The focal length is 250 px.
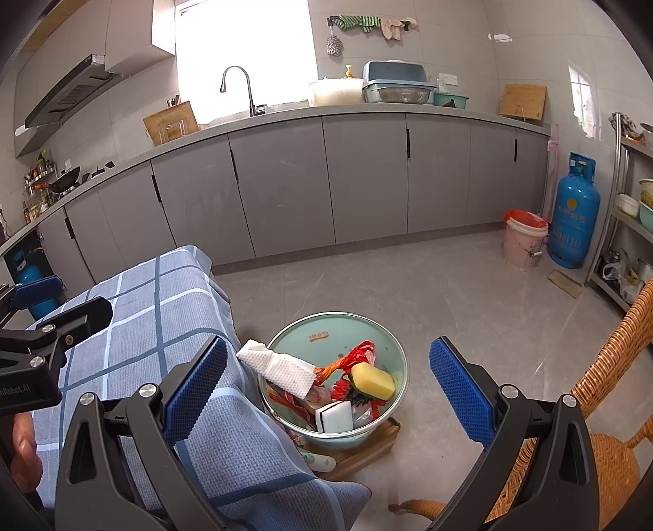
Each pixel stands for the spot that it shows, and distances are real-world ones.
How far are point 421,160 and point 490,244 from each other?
67.5 centimetres

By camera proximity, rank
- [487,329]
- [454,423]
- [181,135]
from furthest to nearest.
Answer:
[181,135] > [487,329] > [454,423]

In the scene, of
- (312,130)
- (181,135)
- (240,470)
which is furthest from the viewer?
(181,135)

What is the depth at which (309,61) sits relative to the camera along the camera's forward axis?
1.21m

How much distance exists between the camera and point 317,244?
1.30 meters

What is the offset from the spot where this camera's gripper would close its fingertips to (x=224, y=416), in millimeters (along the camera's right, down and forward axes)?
(-93, 96, 55)

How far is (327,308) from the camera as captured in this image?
1036mm

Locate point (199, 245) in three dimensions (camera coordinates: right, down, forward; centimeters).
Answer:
(-67.0, -12.1, 120.0)

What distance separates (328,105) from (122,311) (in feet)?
3.56

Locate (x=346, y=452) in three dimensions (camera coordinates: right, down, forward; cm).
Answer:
(3.8, 36.0, 39.7)

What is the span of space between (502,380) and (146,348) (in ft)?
3.03

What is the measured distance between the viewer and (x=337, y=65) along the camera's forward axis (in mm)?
1249

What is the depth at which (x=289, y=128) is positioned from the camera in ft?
3.20

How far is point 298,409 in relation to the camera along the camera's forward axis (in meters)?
0.33

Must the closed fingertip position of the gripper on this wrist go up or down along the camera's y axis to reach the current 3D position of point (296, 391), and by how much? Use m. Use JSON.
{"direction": "down", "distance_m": 0.125}

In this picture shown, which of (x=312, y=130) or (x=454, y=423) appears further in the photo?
(x=312, y=130)

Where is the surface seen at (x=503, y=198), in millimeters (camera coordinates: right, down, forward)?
(1135, -452, 1290)

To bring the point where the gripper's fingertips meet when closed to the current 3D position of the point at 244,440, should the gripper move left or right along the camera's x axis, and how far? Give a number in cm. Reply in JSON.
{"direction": "left", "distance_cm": 7.0}

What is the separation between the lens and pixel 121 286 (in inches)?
15.76

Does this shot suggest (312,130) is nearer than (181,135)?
Yes

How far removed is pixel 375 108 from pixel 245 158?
63.5 cm

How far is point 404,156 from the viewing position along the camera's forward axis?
110.7cm

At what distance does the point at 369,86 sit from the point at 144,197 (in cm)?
131.9

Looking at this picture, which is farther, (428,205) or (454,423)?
(428,205)

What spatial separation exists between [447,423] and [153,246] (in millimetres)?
1534

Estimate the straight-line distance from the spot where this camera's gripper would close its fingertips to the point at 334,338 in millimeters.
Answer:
339

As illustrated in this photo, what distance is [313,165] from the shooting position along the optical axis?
1083 millimetres
